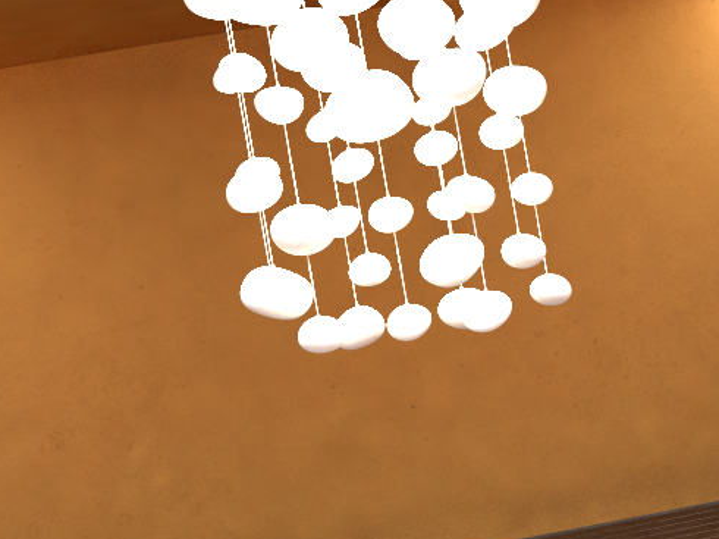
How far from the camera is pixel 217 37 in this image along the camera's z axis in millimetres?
7069

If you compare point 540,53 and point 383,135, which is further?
point 540,53

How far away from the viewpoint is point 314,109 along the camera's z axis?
7.09 m

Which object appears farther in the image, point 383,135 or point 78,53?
point 78,53

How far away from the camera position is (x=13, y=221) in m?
7.01

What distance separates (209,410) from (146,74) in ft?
6.04

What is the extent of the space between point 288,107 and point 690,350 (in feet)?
18.1

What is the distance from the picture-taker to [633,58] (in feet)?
23.6

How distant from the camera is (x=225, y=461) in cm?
705

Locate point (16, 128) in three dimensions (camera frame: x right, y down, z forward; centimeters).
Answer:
(-183, -75, 701)

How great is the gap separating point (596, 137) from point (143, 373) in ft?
9.17

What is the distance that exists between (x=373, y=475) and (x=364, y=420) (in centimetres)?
30

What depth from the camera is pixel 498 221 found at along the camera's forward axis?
7138mm

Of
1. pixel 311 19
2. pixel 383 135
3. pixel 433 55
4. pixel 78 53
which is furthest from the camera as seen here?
pixel 78 53

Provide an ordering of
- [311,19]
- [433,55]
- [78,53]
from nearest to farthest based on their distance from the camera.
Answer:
[433,55], [311,19], [78,53]

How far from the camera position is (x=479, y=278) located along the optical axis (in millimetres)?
7130

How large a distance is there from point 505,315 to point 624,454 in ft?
17.5

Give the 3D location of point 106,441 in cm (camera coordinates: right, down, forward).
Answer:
(-136, 92, 703)

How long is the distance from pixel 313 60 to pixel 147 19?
4256 mm

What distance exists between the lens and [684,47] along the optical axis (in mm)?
7196

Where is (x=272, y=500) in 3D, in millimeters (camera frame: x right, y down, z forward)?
(-473, 1252, 7065)

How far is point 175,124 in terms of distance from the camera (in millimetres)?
7052

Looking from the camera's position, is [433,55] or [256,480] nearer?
[433,55]
